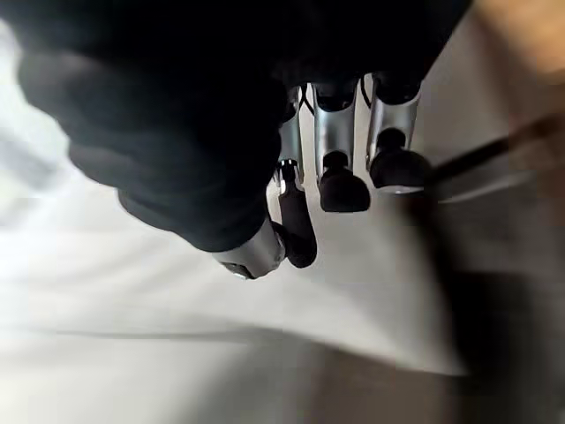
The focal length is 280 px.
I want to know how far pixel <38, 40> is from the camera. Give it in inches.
1.7 inches
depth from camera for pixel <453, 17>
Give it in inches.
3.0 inches
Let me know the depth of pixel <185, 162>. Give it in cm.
6.0 centimeters
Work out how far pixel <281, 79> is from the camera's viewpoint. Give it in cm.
7.0 centimeters
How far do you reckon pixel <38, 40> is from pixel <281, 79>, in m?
0.048 meters
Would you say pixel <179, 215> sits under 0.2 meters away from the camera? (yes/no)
yes
